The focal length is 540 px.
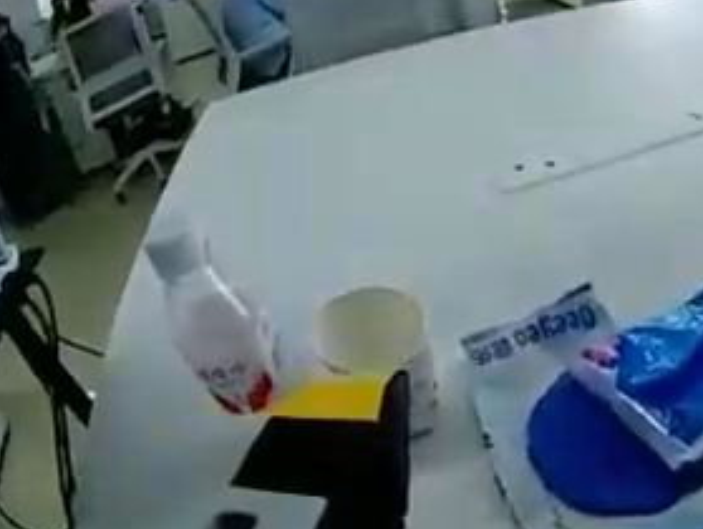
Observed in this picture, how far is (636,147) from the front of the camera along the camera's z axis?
19.61 inches

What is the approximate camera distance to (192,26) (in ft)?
15.907

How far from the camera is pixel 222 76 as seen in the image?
2411 mm

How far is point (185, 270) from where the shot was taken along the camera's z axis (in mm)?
269

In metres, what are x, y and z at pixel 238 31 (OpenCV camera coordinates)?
(-0.582, -0.990, 2.250)

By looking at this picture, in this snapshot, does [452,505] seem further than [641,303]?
No

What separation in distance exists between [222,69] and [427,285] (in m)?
2.269

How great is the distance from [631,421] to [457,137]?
0.454 metres

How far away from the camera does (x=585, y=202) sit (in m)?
0.459

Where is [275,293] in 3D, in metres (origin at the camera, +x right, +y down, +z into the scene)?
(-0.073, 0.029, 0.504)

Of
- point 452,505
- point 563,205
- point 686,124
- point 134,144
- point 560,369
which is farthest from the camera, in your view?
point 134,144

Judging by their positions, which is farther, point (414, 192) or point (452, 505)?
point (414, 192)

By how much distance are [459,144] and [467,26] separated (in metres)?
0.750

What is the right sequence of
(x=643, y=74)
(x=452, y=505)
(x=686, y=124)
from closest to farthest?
(x=452, y=505)
(x=686, y=124)
(x=643, y=74)

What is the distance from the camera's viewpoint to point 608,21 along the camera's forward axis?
83.9 cm

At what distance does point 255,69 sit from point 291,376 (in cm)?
222.0

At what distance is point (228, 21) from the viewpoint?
224.6 centimetres

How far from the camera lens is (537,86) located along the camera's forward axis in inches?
26.97

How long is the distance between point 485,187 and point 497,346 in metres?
0.231

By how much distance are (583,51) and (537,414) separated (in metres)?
0.675

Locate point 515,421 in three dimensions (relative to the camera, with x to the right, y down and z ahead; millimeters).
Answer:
(93, 100, 311)

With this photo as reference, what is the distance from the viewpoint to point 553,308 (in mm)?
346

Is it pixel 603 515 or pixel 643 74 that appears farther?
pixel 643 74
